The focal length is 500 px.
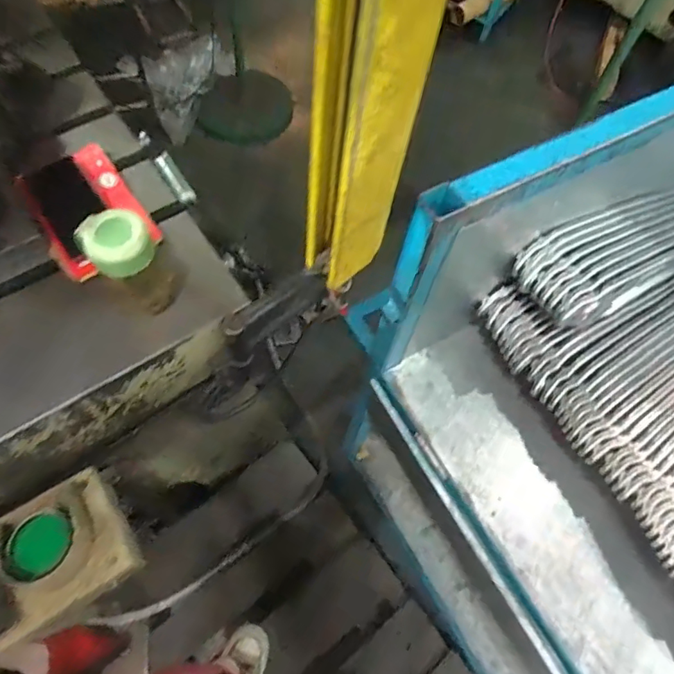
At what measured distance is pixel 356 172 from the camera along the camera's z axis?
39.9cm

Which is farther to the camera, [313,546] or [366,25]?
[313,546]

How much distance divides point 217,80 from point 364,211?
186.8 centimetres

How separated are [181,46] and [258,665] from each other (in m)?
2.174

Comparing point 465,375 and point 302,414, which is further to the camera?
point 302,414

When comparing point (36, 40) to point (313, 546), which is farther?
point (313, 546)

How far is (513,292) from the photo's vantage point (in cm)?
83.2

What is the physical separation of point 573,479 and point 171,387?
64.4 centimetres

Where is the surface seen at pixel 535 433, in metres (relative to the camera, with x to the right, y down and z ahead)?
(0.327, 0.159, 0.848)

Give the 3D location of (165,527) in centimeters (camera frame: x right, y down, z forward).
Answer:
(-44.1, 49.0, 128.5)

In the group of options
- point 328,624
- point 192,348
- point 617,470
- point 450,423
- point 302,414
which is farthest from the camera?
point 302,414

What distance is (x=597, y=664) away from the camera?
27.83 inches

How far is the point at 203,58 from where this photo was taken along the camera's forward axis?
78.93 inches

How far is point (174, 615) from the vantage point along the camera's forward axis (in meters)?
1.243

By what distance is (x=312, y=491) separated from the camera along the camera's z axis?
4.521 feet

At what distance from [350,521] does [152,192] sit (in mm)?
992

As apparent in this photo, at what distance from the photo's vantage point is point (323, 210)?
47.7cm

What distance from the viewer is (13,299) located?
61.3 centimetres

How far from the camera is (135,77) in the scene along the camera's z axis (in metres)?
1.999

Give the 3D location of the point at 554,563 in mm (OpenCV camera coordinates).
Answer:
(316, 330, 751)

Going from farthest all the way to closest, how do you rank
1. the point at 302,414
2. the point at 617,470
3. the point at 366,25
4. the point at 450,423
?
the point at 302,414 → the point at 450,423 → the point at 617,470 → the point at 366,25

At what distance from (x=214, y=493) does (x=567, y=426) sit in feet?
3.042

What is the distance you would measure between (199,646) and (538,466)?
0.955 m
